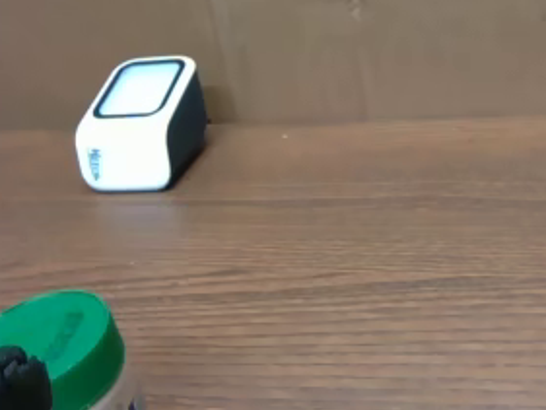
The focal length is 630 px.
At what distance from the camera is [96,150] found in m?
0.582

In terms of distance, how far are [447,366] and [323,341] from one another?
74 mm

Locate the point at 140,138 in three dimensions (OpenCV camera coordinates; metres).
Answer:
(-0.111, -0.058, 0.564)

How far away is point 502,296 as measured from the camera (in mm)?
370

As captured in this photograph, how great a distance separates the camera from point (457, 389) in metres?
0.318

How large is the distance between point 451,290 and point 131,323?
20.5 cm

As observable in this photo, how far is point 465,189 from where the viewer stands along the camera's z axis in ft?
1.581

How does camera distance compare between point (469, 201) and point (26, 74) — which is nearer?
point (469, 201)

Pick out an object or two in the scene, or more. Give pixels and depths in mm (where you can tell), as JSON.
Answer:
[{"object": "scanner", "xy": [142, 123], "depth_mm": 568}, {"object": "jar", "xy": [55, 368]}]

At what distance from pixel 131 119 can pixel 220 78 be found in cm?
14.3

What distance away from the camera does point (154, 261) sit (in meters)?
0.484

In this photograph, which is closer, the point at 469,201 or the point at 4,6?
the point at 469,201

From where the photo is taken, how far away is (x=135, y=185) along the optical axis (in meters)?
0.587

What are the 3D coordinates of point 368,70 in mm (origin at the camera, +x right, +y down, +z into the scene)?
(95, -134, 615)

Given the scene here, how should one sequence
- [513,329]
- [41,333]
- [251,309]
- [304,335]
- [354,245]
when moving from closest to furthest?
[41,333] < [513,329] < [304,335] < [251,309] < [354,245]

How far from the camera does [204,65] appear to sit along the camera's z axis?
2.235ft

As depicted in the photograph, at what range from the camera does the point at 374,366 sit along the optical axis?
34.7 cm

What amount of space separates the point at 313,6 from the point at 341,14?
0.028 meters
